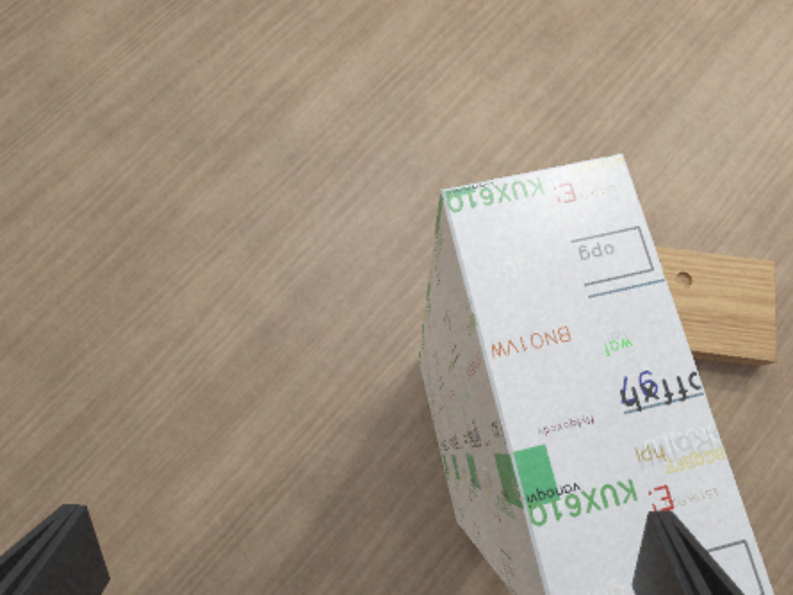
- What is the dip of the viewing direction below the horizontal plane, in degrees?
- 75 deg.
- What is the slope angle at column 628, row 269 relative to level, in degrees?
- 0 deg.
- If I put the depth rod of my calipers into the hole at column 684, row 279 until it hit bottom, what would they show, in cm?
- 0.5 centimetres.
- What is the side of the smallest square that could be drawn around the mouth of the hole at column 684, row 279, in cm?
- 1.1 centimetres.
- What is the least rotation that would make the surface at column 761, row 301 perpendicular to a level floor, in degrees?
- 90 deg.
